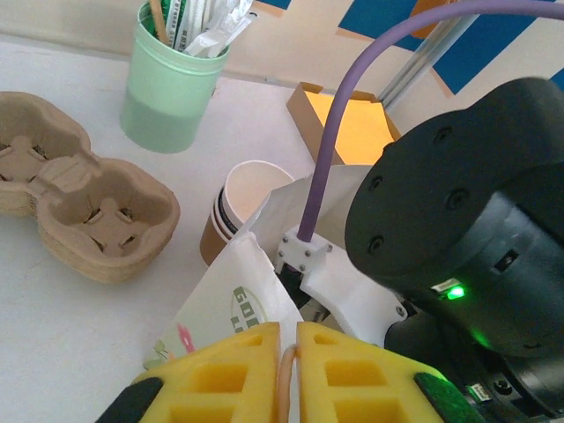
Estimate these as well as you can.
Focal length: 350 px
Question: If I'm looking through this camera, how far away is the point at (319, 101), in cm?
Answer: About 65.4 cm from the camera.

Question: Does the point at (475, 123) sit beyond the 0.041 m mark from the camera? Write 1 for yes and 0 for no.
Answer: 1

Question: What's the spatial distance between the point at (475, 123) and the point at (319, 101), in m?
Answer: Around 0.590 m.

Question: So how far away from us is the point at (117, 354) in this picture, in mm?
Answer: 322 mm, roughly.

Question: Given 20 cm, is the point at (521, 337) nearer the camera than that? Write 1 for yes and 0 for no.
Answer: 1

